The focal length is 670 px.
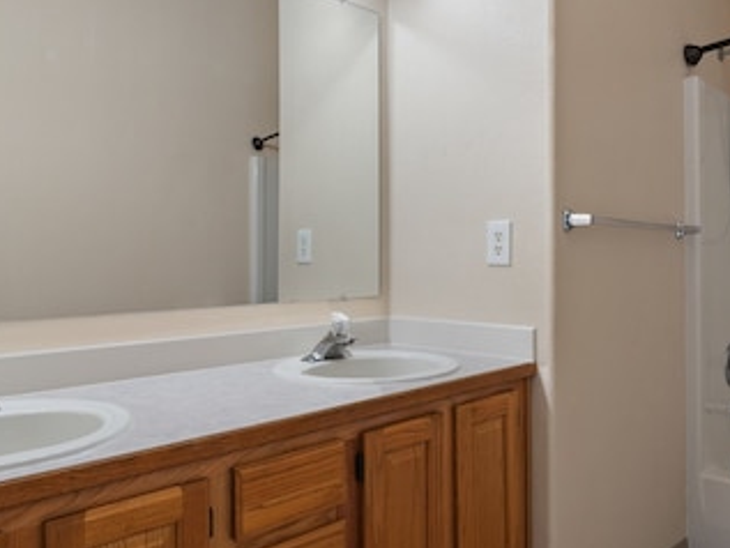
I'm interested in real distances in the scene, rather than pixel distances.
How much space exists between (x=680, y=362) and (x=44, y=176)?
1985mm

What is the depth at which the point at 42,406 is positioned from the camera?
1.26 meters

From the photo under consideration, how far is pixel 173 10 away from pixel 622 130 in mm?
1295

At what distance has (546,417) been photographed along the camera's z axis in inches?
67.8

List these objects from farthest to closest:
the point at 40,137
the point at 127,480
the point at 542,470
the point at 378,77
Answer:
the point at 378,77
the point at 542,470
the point at 40,137
the point at 127,480

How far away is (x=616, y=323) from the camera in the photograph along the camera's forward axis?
1931mm

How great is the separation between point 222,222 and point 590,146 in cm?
102

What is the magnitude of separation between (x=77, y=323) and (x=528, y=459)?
1.15 meters

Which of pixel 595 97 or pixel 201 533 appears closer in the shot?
pixel 201 533

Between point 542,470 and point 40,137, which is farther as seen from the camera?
point 542,470

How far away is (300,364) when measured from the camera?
1.71m

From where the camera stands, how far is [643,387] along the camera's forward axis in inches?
80.6

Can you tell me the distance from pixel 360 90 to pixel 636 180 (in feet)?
2.94

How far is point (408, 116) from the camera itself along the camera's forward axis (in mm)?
2059

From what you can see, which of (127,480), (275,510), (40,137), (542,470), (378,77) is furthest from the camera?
(378,77)

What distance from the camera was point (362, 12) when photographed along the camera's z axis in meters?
2.06

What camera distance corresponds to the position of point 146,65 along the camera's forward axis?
5.23 ft

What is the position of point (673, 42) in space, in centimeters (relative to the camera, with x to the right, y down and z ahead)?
(104, -78, 217)

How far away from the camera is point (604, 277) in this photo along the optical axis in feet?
6.19

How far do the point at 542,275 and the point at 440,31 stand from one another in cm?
80

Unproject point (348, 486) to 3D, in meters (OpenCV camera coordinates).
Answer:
(-0.03, 0.41, 1.33)

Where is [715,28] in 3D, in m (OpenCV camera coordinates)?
(1.33, -0.93, 2.44)

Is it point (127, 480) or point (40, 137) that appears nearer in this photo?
point (127, 480)
